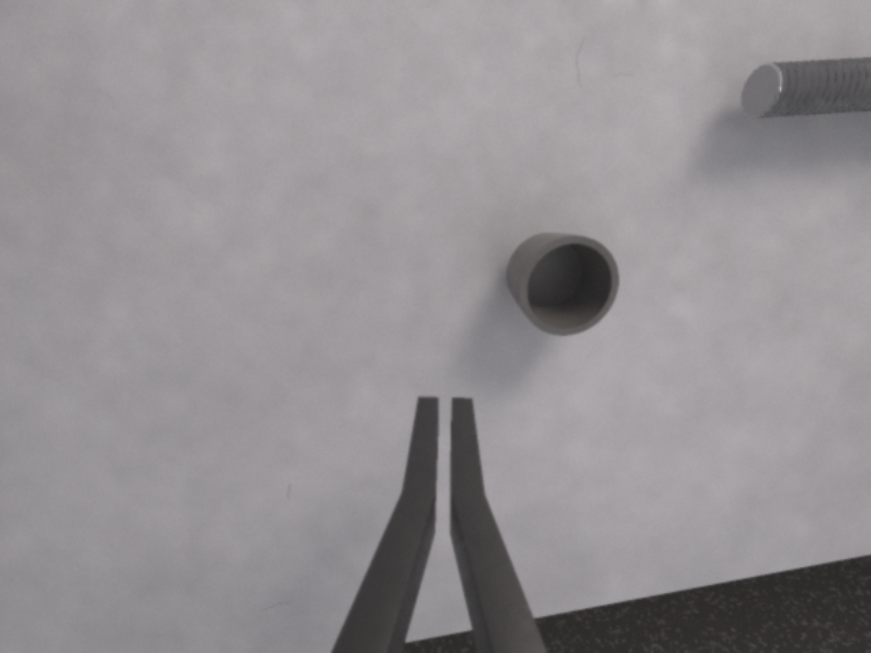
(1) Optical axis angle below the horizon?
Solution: 71 deg.
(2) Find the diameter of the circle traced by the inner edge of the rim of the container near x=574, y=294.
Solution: 0.028m.
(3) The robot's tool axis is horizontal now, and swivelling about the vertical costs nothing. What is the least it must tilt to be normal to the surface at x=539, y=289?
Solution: 90 deg.
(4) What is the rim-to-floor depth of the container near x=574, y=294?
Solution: 0.021m.
